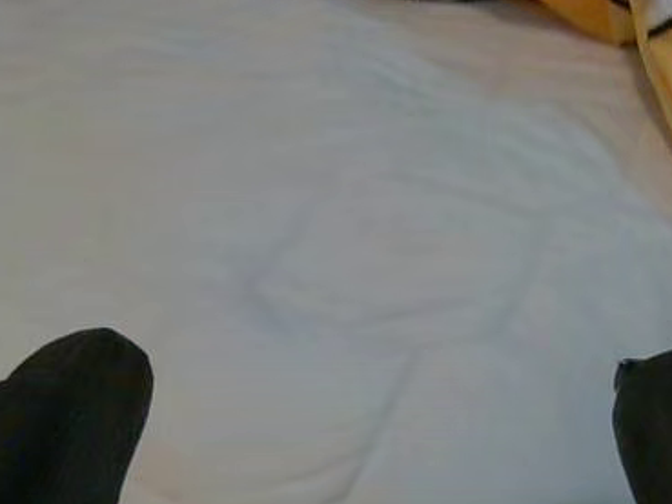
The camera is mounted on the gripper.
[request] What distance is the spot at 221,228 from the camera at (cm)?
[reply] about 41.0 centimetres
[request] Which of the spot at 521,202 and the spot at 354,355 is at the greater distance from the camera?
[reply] the spot at 521,202
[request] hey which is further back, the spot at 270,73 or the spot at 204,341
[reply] the spot at 270,73
